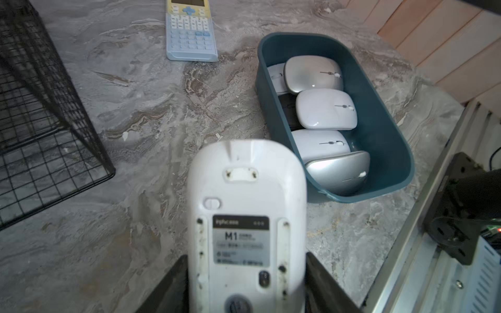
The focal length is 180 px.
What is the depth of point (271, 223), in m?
0.063
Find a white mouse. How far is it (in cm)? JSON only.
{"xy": [326, 110], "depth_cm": 24.4}
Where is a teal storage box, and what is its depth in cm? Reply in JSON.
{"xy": [376, 137], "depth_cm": 26.0}
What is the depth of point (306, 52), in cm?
30.0
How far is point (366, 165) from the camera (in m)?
0.240
